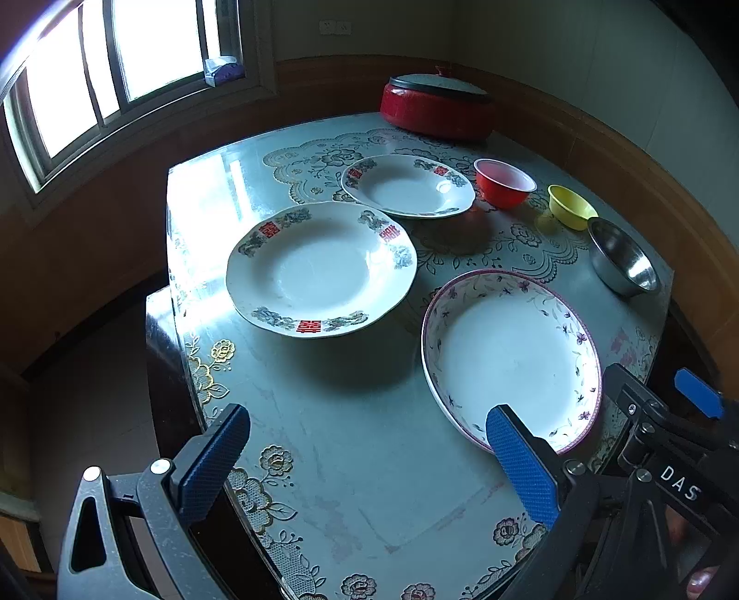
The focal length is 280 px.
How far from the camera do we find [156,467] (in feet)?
0.200

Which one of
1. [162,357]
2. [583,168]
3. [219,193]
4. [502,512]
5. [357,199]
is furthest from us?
[583,168]

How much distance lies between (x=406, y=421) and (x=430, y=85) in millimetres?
717

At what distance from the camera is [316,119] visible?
3.782 ft

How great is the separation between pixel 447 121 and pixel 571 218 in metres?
0.390

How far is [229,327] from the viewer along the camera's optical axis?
0.281m

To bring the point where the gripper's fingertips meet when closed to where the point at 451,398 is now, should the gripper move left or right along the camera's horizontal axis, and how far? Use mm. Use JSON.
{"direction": "right", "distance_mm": 73}

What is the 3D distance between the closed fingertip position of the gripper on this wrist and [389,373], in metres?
0.131

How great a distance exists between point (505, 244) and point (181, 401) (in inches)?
28.20

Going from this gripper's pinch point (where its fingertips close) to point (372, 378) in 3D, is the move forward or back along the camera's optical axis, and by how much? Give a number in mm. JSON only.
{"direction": "forward", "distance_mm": 126}

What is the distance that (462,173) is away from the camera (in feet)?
1.634

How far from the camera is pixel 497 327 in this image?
0.282 m

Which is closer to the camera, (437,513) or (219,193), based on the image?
(437,513)

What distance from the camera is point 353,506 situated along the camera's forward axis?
0.192 meters

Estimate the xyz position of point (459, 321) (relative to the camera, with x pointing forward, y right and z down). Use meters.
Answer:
(0.283, 0.094, 0.001)

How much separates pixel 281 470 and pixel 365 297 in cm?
18.1

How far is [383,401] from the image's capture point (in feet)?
0.803

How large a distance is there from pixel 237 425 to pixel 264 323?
15.3cm

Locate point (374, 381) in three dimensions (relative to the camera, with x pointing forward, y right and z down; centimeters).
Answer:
(25.5, 0.6, 5.4)

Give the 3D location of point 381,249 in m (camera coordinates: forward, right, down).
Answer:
(0.314, 0.015, -0.081)

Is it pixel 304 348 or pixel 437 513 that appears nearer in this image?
pixel 437 513

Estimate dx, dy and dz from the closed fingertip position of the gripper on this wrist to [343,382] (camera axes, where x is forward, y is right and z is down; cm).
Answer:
(12.3, -2.2, 2.1)

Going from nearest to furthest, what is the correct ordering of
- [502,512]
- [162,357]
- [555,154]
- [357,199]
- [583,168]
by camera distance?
[502,512]
[357,199]
[162,357]
[583,168]
[555,154]

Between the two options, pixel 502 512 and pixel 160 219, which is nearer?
pixel 502 512

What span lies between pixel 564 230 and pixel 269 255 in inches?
19.67

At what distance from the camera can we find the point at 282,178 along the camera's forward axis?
0.462 metres

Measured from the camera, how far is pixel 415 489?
0.659 ft
